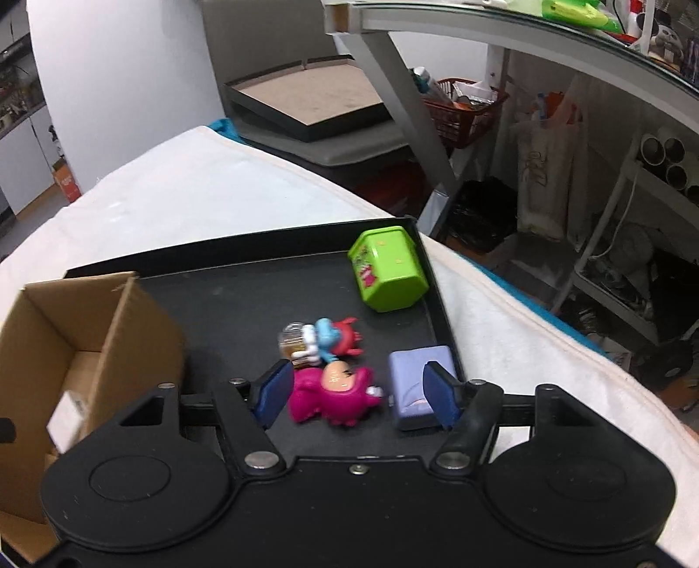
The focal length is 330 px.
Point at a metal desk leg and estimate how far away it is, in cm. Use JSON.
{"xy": [406, 109], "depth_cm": 38.2}
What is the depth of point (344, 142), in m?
0.511
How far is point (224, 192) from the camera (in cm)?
39.2
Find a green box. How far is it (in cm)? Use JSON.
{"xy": [388, 271], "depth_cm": 22.7}
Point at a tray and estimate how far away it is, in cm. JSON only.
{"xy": [244, 297], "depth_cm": 27.1}
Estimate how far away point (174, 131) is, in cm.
124.6
